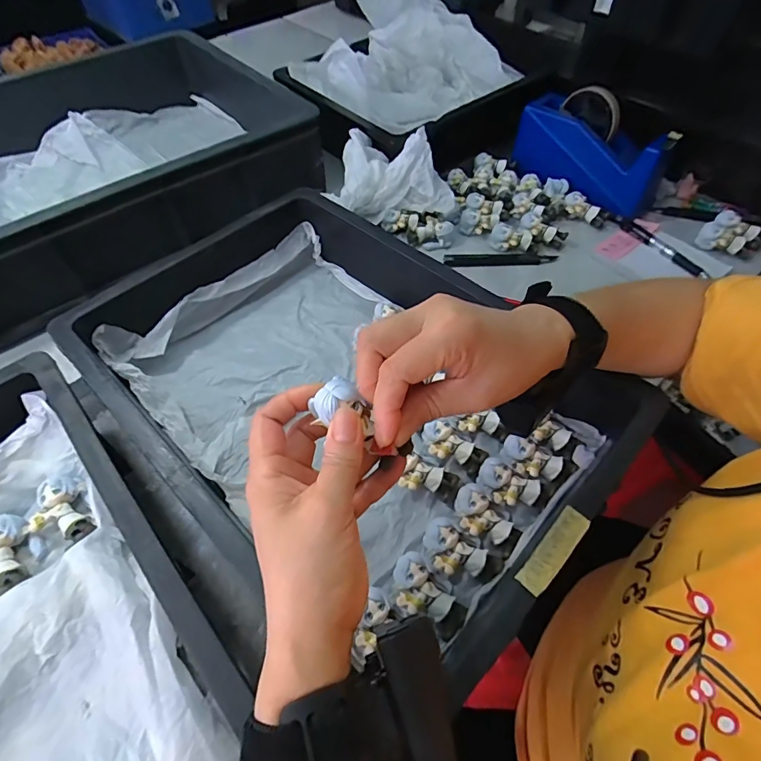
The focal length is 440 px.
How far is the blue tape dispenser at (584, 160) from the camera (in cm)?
60.5
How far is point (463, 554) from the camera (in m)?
0.338
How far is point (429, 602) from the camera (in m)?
0.320
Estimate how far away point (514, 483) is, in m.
0.366
